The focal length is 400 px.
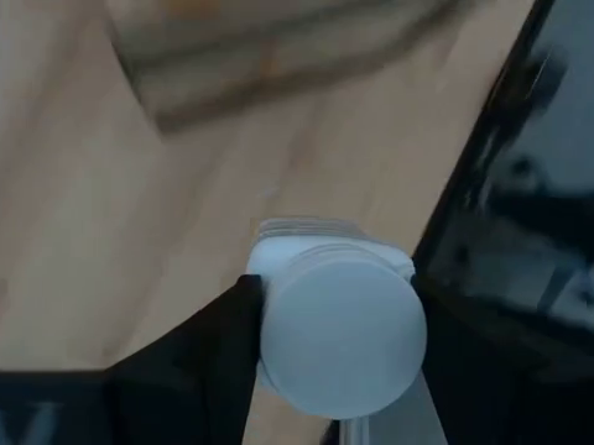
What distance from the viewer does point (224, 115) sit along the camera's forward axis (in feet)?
1.042

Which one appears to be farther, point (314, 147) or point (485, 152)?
point (485, 152)

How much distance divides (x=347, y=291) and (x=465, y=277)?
330mm

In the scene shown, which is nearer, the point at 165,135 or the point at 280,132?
the point at 165,135

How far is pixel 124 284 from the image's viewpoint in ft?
1.017

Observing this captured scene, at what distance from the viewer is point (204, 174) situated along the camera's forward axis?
318 mm

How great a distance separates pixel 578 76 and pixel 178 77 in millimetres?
367

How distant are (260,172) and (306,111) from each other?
0.210ft

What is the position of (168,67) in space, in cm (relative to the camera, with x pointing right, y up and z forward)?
(-9.7, 11.7, 30.3)

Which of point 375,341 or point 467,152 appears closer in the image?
point 375,341

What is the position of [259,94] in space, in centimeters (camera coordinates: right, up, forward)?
(-3.0, 10.3, 32.4)

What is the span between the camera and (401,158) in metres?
0.364

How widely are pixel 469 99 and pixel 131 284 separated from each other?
343 mm

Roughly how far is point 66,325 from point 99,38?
0.700 ft

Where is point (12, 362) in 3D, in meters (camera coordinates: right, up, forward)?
(-0.209, -0.104, 0.294)

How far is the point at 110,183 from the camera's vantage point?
0.301m

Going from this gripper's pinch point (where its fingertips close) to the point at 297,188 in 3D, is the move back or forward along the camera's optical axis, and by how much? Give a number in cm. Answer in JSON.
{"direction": "forward", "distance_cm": 23.0}

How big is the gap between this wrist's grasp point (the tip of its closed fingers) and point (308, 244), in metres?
0.017

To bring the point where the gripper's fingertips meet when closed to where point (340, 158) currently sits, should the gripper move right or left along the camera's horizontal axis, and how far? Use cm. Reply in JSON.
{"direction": "right", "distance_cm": 2.7}

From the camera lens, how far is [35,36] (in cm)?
27.9

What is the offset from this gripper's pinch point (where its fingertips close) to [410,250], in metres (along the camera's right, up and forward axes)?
(0.095, -0.006, 0.267)

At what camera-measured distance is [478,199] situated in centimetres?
36.9

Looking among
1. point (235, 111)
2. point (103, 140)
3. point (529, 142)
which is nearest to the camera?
point (103, 140)

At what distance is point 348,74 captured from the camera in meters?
0.342

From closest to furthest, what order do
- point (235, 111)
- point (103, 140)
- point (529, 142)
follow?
1. point (103, 140)
2. point (235, 111)
3. point (529, 142)

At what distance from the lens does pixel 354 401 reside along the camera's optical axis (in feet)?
0.301

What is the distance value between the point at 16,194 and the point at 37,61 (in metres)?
0.095
